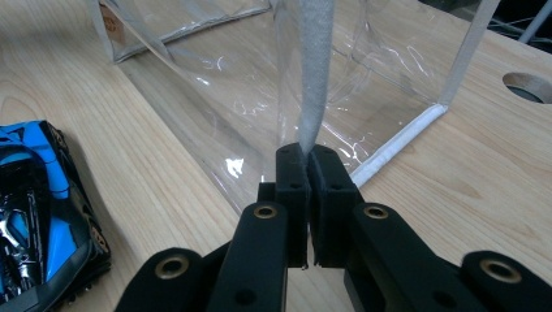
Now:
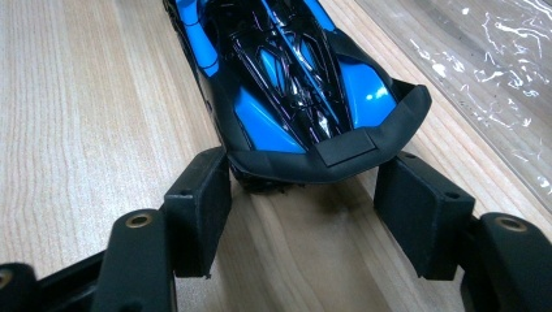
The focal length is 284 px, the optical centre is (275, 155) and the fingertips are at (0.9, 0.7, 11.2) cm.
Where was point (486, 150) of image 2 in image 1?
[223, 210]
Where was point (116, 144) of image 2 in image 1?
out of view
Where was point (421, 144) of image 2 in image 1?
[175, 217]
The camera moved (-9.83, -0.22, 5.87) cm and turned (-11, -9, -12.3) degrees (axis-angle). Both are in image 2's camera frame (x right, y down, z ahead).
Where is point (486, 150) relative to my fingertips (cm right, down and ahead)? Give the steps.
In image 1: (223, 210)
Lens distortion: small
With the camera's turn undone = (223, 210) rotated by (11, 9, 12.3) degrees = (264, 147)
Parallax in x = 264 - 486 = -222 px
Pixels from centre = 264 - 275 = -11 px
Depth = (focal length · move right - pixels from centre · move ahead) / parallax = (284 · (-9.83) - (-11) · 5.87) / (-222) = (-2791.72 - (-64.57)) / (-222) = -2727.15 / (-222) = 12.3 cm
Right of the camera = (x - centre x) · depth / focal length = (486 - 275) · 12.3 / 284 = 9.1 cm
Down from the camera = (y - centre y) · depth / focal length = (150 - 155) · 12.3 / 284 = -0.2 cm
From the fingertips = (right, down, depth) - fingertips = (9.1, -0.2, 12.3) - (0.9, 0.7, 11.2) = (8.2, -0.9, 1.1) cm
Between the fingers? no
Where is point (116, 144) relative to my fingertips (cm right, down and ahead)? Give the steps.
In image 1: out of view, so can't triangulate
Depth by eye ≈ 11.8 cm
Right of the camera = (x - centre x) · depth / focal length = (116 - 275) · 11.8 / 284 = -6.6 cm
Down from the camera = (y - centre y) · depth / focal length = (144 - 155) · 11.8 / 284 = -0.5 cm
From the fingertips = (right, down, depth) - fingertips = (-6.6, -0.5, 11.8) - (0.9, 0.7, 11.2) = (-7.5, -1.2, 0.6) cm
Between the fingers? no
